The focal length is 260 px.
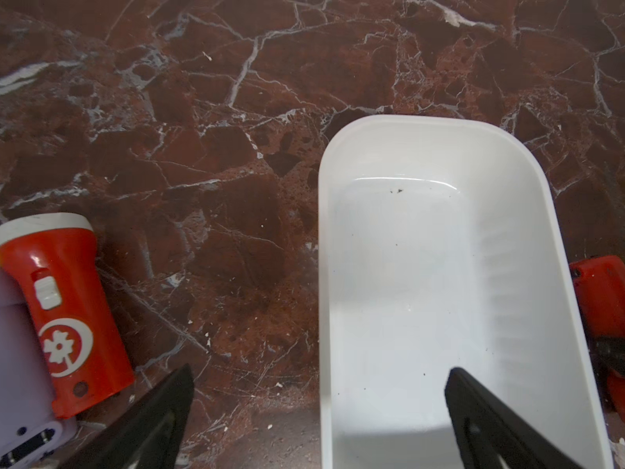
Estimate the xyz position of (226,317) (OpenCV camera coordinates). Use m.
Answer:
(-0.066, 0.060, 0.205)

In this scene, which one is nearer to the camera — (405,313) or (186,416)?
(186,416)

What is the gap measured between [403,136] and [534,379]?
0.619 feet

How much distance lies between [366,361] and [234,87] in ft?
0.85

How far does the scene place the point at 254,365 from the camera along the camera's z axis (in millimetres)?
199

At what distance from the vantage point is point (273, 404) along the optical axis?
0.19m

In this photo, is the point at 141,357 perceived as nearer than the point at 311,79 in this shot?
Yes

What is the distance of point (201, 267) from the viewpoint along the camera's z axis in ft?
0.69

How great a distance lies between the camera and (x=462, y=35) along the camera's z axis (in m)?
0.30

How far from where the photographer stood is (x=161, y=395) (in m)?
0.08

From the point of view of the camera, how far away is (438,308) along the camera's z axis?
8.67 inches

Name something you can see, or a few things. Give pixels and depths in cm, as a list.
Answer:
- red flashlight (62, 309): 16.5 cm

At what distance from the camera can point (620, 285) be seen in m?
0.21

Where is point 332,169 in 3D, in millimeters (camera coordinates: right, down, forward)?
(14, -41, 176)

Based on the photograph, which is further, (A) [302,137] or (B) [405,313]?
(A) [302,137]

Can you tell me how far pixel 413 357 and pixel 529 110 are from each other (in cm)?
27.9

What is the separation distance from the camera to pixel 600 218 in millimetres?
258

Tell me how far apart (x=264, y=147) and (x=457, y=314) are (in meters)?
0.22
